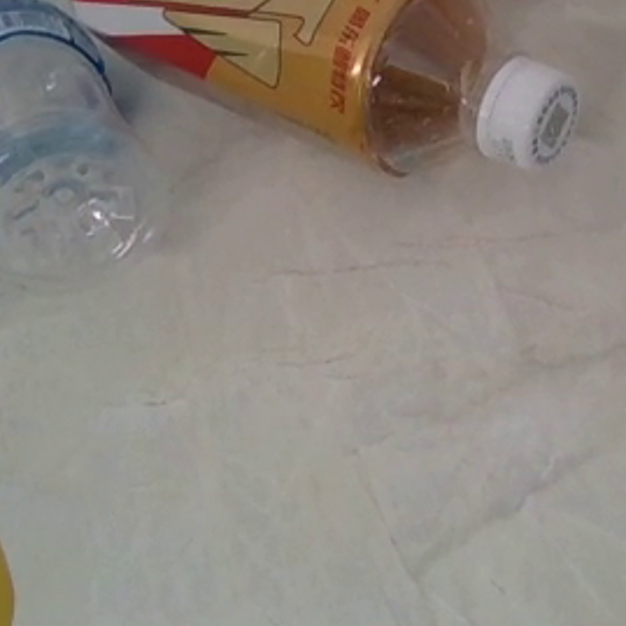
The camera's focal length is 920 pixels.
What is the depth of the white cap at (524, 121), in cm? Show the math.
True span ~ 2.8 cm
Opposite edges: (511, 162), (544, 65)
Span in pixels = sqrt((544 - 511)**2 + (162 - 65)**2) = 102 px
Distance from the camera = focal length * true span / span in pixels = 920 * 2.8 / 102 = 25.3 cm
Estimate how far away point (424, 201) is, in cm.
30.7
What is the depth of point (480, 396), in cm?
27.6
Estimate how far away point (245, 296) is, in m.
0.320
